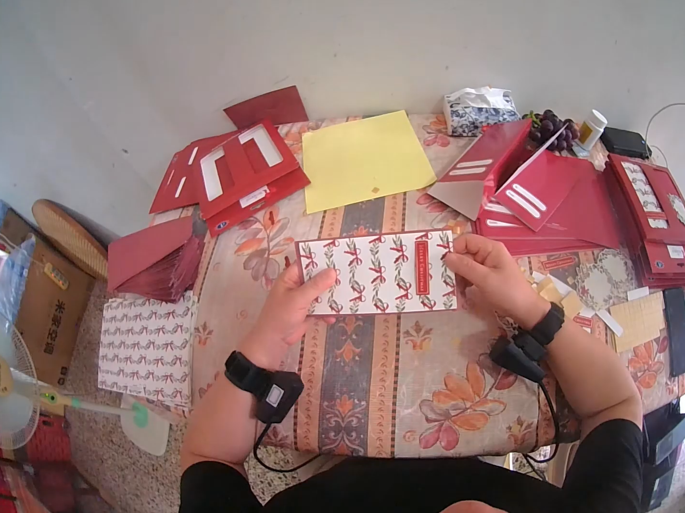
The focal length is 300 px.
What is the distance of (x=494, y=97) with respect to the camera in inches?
17.19

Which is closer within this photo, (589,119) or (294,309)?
(294,309)

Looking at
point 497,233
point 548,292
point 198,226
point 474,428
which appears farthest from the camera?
point 198,226

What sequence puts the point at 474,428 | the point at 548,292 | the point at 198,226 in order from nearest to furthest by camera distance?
the point at 474,428 → the point at 548,292 → the point at 198,226

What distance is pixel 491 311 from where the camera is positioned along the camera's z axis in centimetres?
34.0

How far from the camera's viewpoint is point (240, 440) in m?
0.295

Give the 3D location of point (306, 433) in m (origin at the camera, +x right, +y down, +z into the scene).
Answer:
(-0.049, 0.224, 0.326)

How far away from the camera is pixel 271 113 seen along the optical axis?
560 mm

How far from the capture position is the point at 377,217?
1.443 feet

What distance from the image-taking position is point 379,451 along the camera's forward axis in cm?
30.1

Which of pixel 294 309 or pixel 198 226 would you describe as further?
pixel 198 226

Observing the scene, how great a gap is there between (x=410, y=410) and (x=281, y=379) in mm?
156

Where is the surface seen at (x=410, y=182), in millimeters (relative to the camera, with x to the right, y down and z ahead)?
(108, -118, 452)

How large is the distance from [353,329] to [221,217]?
29.8 cm

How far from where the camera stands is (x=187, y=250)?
408mm

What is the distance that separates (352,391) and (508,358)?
18.8 centimetres

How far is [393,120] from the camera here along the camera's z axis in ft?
1.763

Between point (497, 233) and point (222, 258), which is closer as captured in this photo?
point (497, 233)

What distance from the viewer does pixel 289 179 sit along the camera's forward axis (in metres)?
0.498

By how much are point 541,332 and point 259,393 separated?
32.0cm

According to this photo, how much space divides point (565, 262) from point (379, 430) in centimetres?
34.6

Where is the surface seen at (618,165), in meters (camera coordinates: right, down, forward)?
(0.486, -0.159, 0.331)

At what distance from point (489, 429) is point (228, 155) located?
0.642 m
